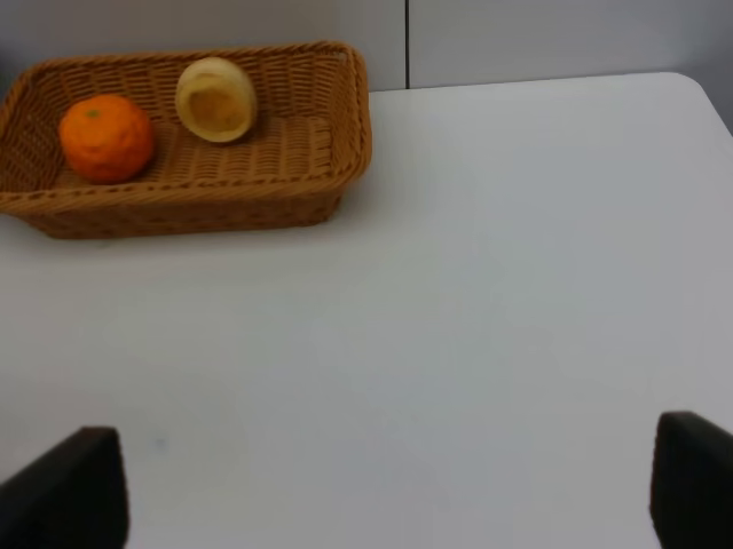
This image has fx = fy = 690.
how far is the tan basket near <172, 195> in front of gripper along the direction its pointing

363 millimeters

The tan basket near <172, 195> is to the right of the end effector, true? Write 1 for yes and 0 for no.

0

